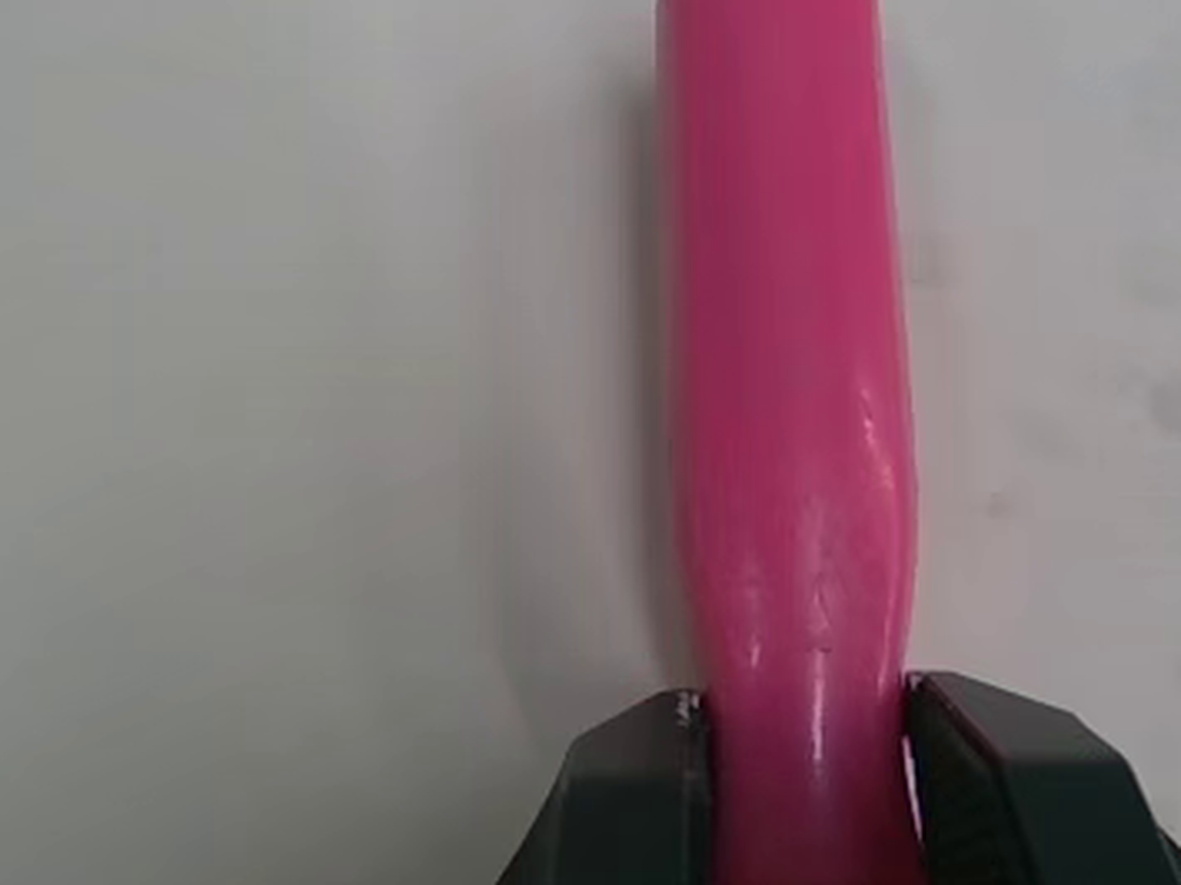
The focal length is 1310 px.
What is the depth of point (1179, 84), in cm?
13.7
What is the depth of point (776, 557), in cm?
9.6
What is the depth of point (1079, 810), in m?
0.072
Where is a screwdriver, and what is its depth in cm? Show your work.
Position in the image: (793, 297)
Edge pixels: (705, 668), (904, 655)
Apparent size = √((904 − 705)² + (668 − 655)²) = 199 px
Physical size ≈ 1.5 cm
Distance = focal length × physical size / apparent size = 1310 × 1.5 / 199 = 9.9 cm
